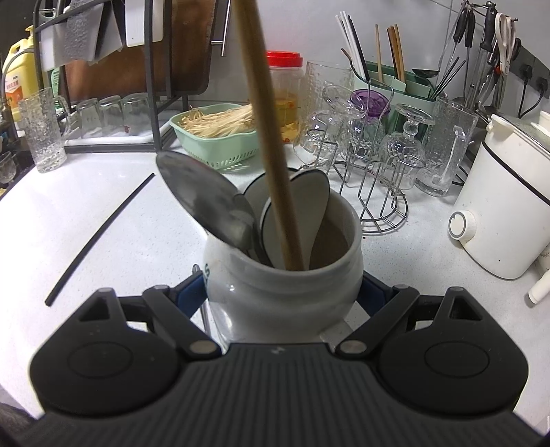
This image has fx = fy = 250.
Distance of the white ceramic crock located at x=285, y=282 from camera < 3 centimetres?
a. No
b. Yes
a. No

Of the long wooden handle located at x=272, y=137 and the metal spoon located at x=206, y=199, which one is farther from the camera?
a. the long wooden handle
b. the metal spoon
b. the metal spoon

Quick one: depth of the white spoon located at x=303, y=203?
a. 6 centimetres
b. 20 centimetres
c. 11 centimetres
d. 35 centimetres
c. 11 centimetres

